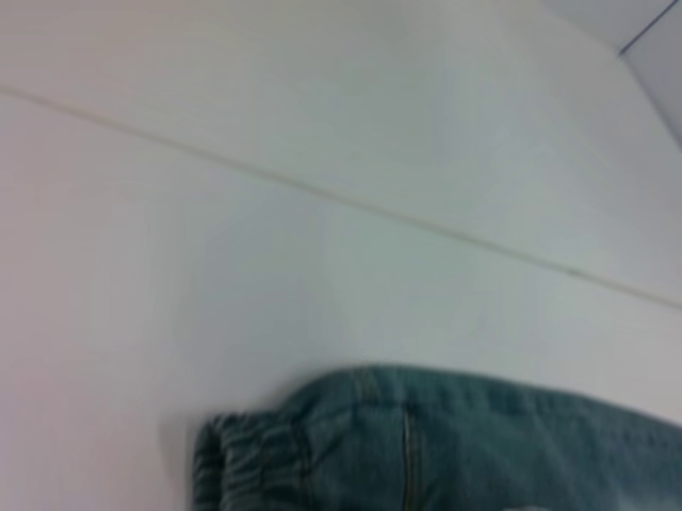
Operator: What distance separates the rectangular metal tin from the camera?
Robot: I don't see any rectangular metal tin in this image.
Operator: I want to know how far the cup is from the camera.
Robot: I'd need a view that shows the cup, and this one doesn't.
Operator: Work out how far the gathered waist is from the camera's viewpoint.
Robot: 27.0 cm
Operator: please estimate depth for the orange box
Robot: The camera can't see the orange box from here.
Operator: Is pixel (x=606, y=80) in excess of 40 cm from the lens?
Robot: yes
